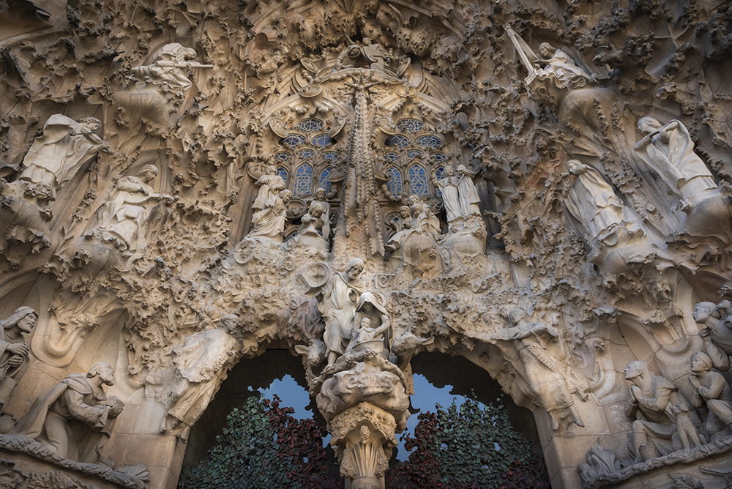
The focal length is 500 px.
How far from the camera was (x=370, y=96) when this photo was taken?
33.5 ft

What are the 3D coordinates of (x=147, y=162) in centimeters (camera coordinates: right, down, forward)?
(-314, -117, 713)

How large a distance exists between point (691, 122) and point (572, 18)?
2.47m

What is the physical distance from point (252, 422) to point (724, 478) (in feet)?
16.1

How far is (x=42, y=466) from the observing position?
4660 millimetres

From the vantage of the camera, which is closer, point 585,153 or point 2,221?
point 2,221

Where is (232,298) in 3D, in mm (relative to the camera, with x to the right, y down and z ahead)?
(-1761, 709, 6543)

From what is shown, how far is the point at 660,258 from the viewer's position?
17.6 ft

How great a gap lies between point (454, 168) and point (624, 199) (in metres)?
3.24

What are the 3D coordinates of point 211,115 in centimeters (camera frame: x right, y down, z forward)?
(-250, -209, 802)

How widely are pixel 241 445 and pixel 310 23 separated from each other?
354 inches

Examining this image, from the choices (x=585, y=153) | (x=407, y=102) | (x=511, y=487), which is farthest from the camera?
(x=407, y=102)

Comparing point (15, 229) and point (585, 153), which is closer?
point (15, 229)

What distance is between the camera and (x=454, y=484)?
566cm

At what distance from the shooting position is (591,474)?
16.5 ft

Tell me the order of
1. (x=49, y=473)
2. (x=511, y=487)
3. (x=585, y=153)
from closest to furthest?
1. (x=49, y=473)
2. (x=511, y=487)
3. (x=585, y=153)

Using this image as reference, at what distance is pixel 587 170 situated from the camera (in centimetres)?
625

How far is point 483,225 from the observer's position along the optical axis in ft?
23.5

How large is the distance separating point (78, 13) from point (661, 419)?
8.43 m

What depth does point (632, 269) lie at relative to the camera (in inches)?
215

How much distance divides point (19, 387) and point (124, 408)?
3.59ft

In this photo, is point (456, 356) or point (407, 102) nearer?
point (456, 356)

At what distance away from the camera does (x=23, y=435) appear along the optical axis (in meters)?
4.69
